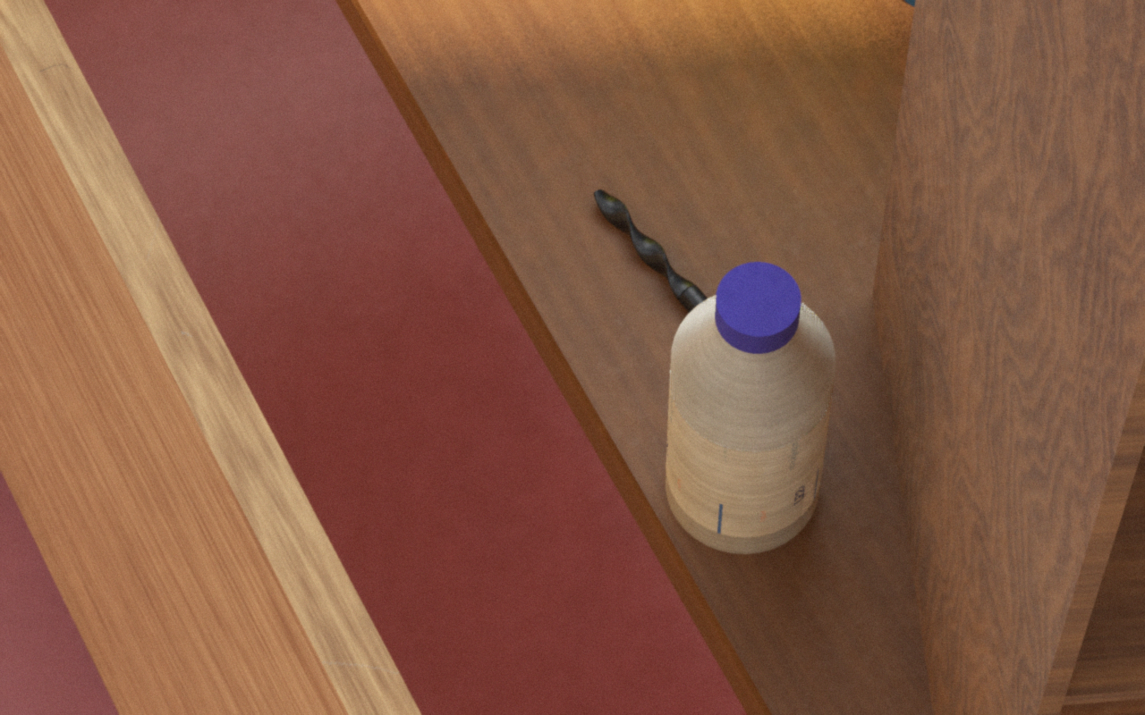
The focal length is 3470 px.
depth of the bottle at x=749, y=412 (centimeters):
124
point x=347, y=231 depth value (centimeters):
246
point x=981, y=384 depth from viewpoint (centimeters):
112
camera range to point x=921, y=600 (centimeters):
131
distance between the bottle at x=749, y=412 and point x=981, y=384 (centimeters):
14
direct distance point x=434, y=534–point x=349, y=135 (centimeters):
32
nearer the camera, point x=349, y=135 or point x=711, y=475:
point x=711, y=475
